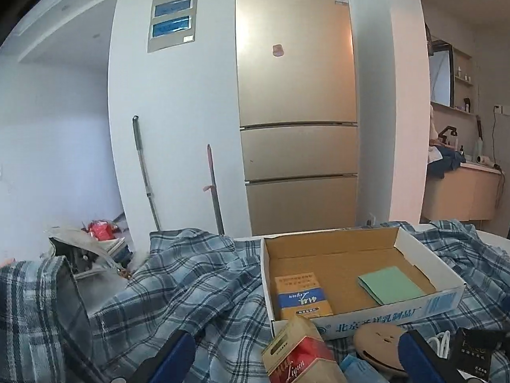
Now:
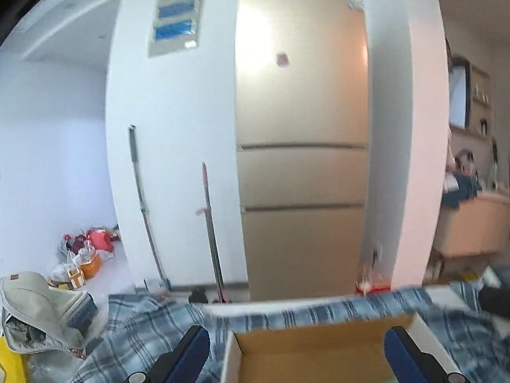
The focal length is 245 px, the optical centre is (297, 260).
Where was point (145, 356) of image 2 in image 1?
[190, 264]
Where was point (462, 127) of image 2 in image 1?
[446, 106]
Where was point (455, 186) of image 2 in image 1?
[439, 156]
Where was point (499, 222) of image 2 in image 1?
[484, 191]
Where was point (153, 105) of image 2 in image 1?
[155, 96]
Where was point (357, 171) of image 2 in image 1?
[348, 145]
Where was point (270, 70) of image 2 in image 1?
[267, 59]
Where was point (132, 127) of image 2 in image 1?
[136, 117]
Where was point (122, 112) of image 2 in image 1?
[124, 105]
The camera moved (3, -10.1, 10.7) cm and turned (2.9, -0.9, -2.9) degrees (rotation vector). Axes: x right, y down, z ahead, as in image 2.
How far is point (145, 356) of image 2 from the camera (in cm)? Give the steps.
Match in image 1: (190, 264)
Lens distortion: too large to triangulate
Estimated depth ≈ 24.0 cm
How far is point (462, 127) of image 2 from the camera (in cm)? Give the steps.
Match in image 1: (446, 106)
Lens distortion: too large to triangulate
Estimated depth ≈ 129.4 cm
